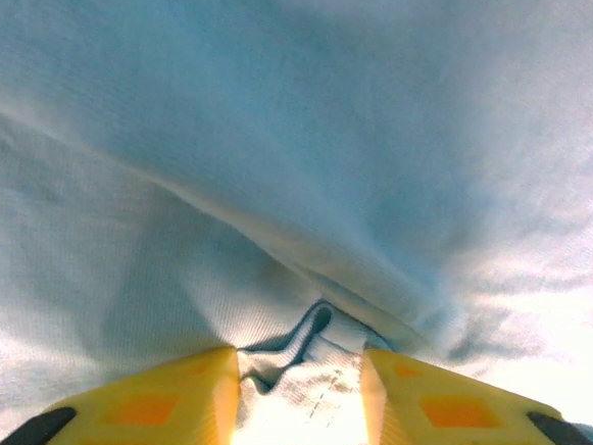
Input: distance camera the t-shirt at <355, 162>
Answer in a sentence.
Output: The estimated depth of the t-shirt at <355, 162> from the camera is 3.3 inches.
Input: Tell me the distance from the viewpoint to pixel <434, 217>. Answer in a sentence.
Output: Pixel <434, 217> appears at a camera distance of 3.5 inches.
Input: Pixel <79, 42> is how far from the camera? Answer in a sentence.
Output: The camera depth at pixel <79, 42> is 2.7 inches.
Input: What's the camera's distance to pixel <360, 204>? Answer in a sentence.
Output: Pixel <360, 204> lies at roughly 3.5 inches from the camera.
Input: What's the depth of pixel <308, 53> in this frame? Answer in a sentence.
Output: From the lens, pixel <308, 53> is about 3.1 inches away.
